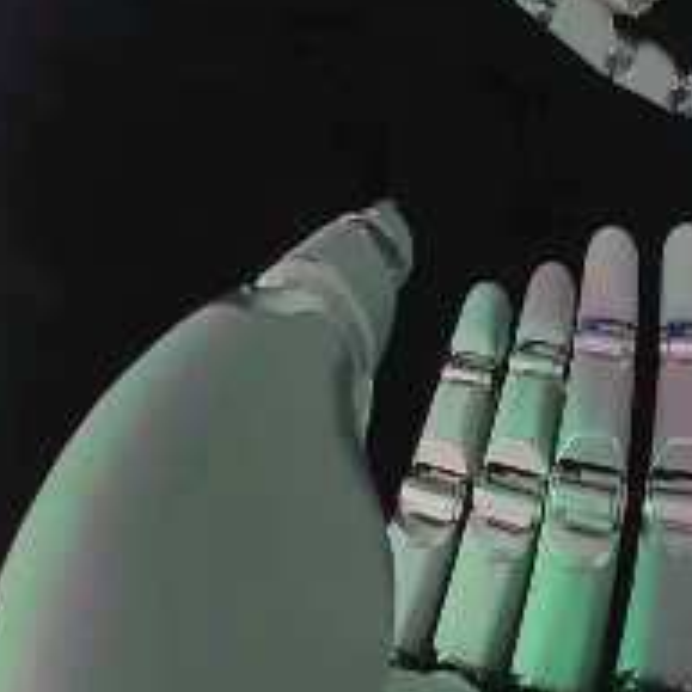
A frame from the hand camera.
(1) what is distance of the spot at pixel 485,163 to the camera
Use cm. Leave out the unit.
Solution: 65.2
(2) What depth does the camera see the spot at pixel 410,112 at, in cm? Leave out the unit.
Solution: 68.8
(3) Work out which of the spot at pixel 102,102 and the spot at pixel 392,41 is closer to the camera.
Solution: spot at pixel 392,41
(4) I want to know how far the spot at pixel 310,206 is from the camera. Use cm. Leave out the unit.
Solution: 70.3
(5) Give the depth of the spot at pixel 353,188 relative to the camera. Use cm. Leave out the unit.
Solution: 69.1
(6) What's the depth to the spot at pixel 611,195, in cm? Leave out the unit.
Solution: 57.9
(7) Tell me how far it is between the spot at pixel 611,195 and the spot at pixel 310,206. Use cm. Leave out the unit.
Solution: 41.5
